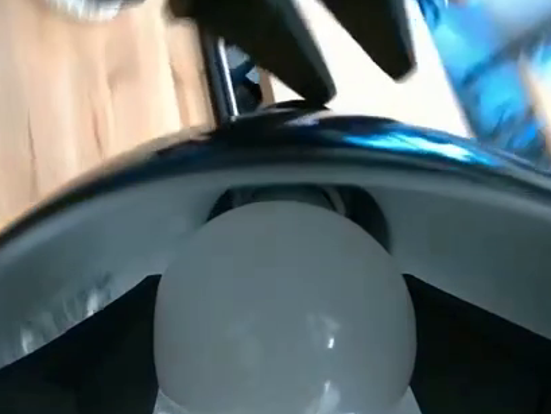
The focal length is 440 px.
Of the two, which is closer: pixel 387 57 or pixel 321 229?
pixel 321 229

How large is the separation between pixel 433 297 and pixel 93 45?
1.684 ft

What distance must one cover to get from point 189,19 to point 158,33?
0.432m

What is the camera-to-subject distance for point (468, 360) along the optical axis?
76 millimetres

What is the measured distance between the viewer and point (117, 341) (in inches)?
2.74

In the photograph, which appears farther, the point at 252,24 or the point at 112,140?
the point at 112,140

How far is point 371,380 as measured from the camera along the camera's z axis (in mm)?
83

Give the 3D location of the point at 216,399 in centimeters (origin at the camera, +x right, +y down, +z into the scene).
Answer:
(-1.2, 3.8, 8.3)

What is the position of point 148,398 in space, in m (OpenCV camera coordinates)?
(-0.026, 0.039, 0.085)

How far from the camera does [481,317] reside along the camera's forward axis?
8.2 cm

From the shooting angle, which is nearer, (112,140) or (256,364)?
(256,364)

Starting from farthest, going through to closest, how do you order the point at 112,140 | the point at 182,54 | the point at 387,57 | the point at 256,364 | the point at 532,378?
the point at 182,54, the point at 112,140, the point at 387,57, the point at 256,364, the point at 532,378

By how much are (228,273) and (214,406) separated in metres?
0.026

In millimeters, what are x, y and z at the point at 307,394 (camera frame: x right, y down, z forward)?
(6, 36, 83)

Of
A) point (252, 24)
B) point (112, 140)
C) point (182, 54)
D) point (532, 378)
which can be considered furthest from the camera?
point (182, 54)

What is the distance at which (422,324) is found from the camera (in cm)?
8.9

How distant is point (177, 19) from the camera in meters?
0.181

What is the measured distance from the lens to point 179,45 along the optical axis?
0.584 m

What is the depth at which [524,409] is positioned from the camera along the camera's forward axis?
0.208 feet

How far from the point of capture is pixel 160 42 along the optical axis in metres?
0.563

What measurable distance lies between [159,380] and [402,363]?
48mm
